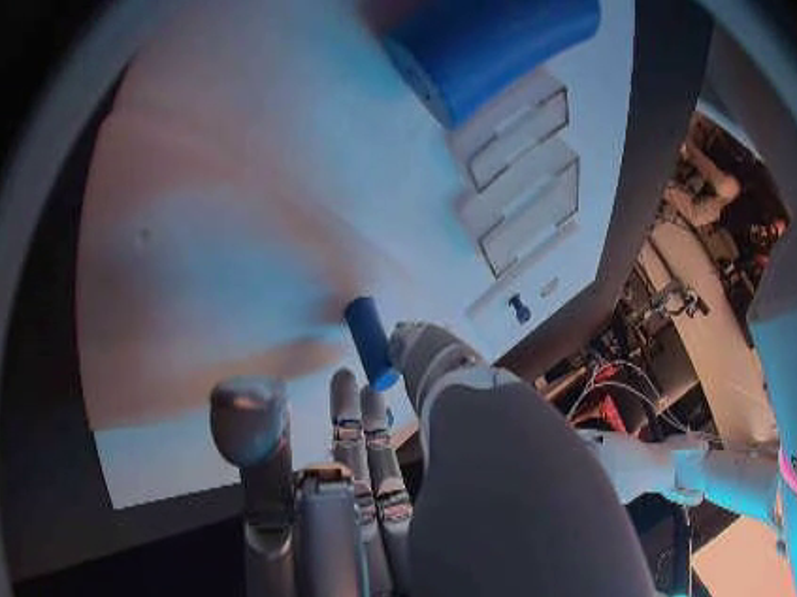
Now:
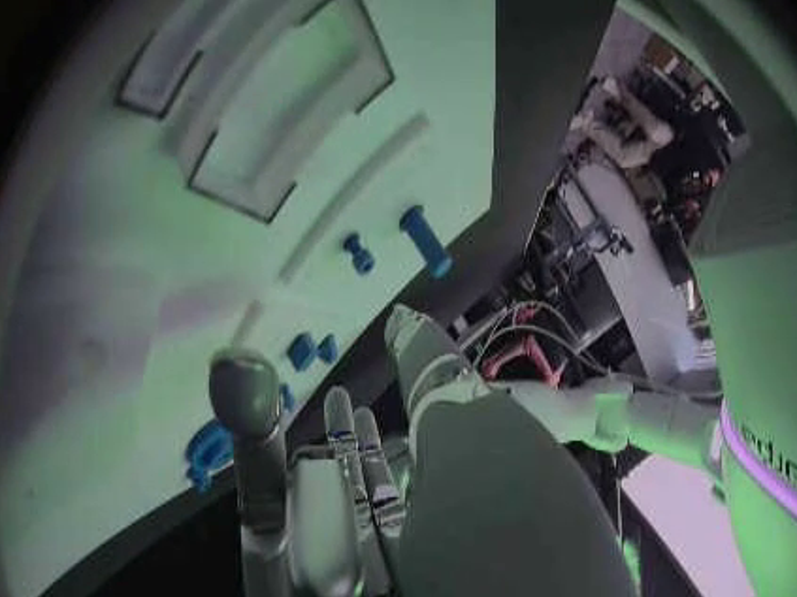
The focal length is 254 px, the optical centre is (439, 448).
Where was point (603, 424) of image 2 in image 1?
[681, 479]
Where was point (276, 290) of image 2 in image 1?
[460, 318]
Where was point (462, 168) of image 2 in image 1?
[585, 251]
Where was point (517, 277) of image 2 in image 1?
[602, 336]
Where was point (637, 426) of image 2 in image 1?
[712, 481]
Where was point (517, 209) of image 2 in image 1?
[611, 279]
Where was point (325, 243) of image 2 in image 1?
[500, 294]
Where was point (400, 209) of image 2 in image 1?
[545, 278]
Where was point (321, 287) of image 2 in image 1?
[483, 324]
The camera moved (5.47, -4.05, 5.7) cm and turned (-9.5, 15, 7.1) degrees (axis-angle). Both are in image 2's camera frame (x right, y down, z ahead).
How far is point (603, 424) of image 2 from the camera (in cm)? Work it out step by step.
In image 1: (681, 479)
Lens distortion: too large to triangulate
Estimated depth ~ 45.1 cm
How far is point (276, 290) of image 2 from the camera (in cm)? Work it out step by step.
In image 1: (460, 318)
Lens distortion: too large to triangulate
Estimated depth ~ 12.7 cm
